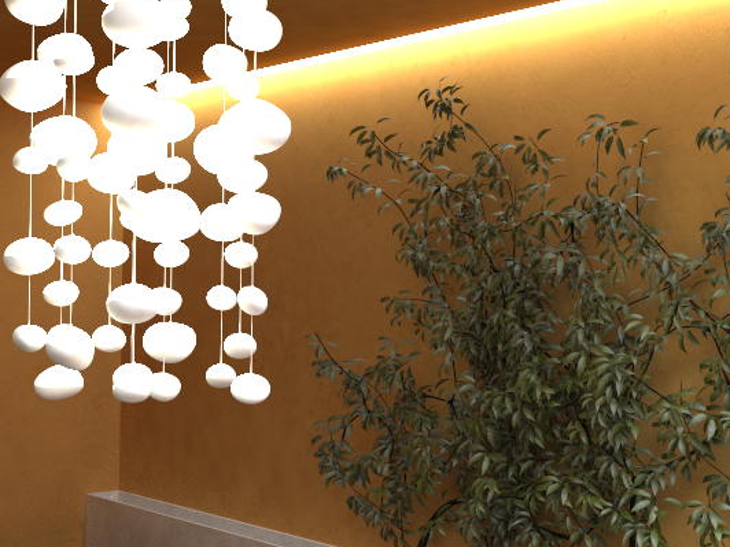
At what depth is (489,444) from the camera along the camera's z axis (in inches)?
214

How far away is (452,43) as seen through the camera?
5.90 metres

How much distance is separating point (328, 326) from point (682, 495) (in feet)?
7.40

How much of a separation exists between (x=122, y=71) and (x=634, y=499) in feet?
9.74

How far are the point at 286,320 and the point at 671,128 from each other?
2.61 meters

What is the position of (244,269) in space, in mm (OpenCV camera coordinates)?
(-704, -24, 7098)

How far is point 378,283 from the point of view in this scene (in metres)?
6.25

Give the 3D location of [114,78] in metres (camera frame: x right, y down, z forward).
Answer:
(-0.57, -0.44, 2.74)

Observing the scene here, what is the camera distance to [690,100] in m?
4.93

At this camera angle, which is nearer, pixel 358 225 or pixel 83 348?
pixel 83 348

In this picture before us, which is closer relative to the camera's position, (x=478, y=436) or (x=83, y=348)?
(x=83, y=348)

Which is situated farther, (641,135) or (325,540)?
(325,540)

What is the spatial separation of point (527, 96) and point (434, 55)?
65 centimetres

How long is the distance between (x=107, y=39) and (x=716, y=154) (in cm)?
299

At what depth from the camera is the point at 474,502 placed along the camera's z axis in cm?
548

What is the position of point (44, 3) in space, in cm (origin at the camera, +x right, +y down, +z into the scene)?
(-70, -59, 264)

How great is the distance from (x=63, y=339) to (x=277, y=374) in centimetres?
439

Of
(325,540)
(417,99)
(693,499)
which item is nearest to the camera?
(693,499)

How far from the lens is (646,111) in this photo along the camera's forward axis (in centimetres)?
508

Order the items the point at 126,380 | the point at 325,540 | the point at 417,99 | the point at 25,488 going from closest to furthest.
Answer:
the point at 126,380 → the point at 417,99 → the point at 325,540 → the point at 25,488

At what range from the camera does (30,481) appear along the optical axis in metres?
7.66

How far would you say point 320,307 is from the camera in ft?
21.6

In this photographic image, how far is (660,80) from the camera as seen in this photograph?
5.03 m
